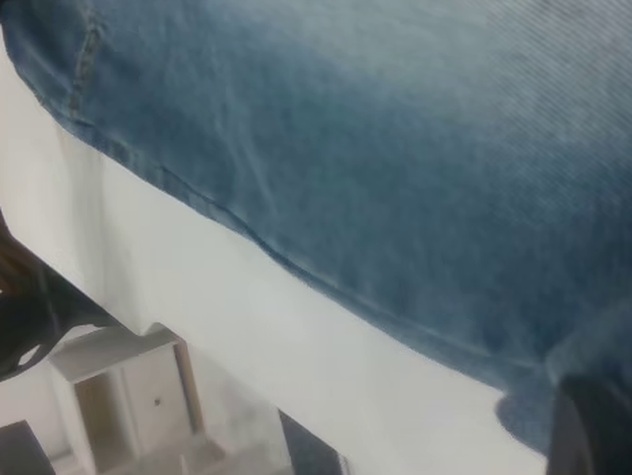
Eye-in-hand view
which one is more distant the white cabinet at (129, 400) or the denim at (423, 123)
A: the denim
B: the white cabinet
Answer: B
What is the distance between the camera and the spot at (61, 408)?
A: 3.569 metres
B: 2.348 metres
C: 8.249 metres
D: 5.426 metres
Answer: B
What's the 3D distance the denim at (423, 123) to the white cabinet at (129, 400)?
A: 2.195 metres
B: 0.483 metres
C: 1.325 metres
D: 0.800 metres
Answer: A
Along the viewing direction, how far away is the spot at (461, 124)?
A: 0.743 metres
B: 0.378 metres
C: 0.193 metres
D: 1.459 metres
Answer: C
